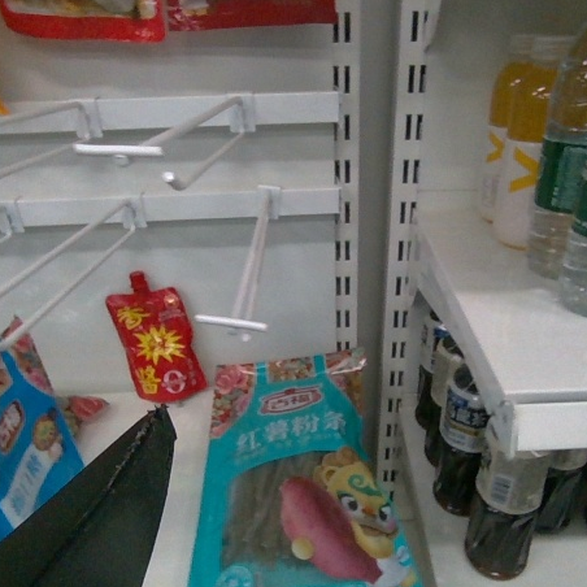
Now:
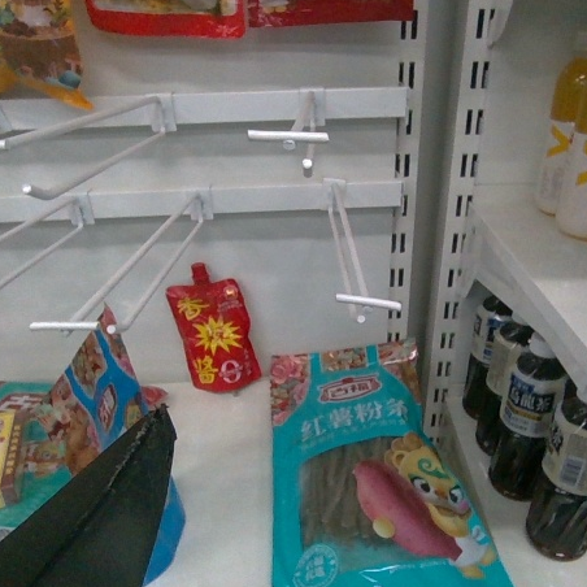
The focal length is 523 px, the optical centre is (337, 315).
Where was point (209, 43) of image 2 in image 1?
[130, 47]
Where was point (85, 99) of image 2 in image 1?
[1, 104]
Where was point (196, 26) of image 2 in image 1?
[114, 30]
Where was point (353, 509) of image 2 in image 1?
[276, 528]
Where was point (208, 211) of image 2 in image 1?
[140, 218]
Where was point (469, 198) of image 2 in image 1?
[413, 204]
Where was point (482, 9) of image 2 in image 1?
[415, 11]
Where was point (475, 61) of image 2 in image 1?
[412, 65]
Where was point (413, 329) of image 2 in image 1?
[364, 338]
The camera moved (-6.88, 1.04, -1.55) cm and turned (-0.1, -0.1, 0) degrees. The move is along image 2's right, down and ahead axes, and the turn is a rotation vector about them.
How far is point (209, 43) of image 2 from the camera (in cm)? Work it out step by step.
Same point in image 1: (130, 47)
Lens distortion: small
Without the rotation = (130, 47) rotated by (0.1, 0.1, 0) degrees = (131, 46)
Shift in x = 131 - 209 = -78 px
Pixels from centre = 131 - 337 = -206 px
Depth = (focal length * move right - pixels from centre * move ahead) / shift = (523 * (-6.88) - (-206) * (-1.55)) / (-78) = (-3598.24 - 319.3) / (-78) = -3917.54 / (-78) = 50.2 cm
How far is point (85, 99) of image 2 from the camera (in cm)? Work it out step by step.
Same point in image 1: (1, 104)
Lens distortion: small
Without the rotation = (1, 104) rotated by (0.1, 0.1, 0) degrees = (2, 103)
Shift in x = 2 - 85 = -83 px
Pixels from centre = 2 - 337 = -335 px
Depth = (focal length * move right - pixels from centre * move ahead) / shift = (523 * (-6.88) - (-335) * (-1.55)) / (-83) = (-3598.24 - 519.25) / (-83) = -4117.49 / (-83) = 49.6 cm
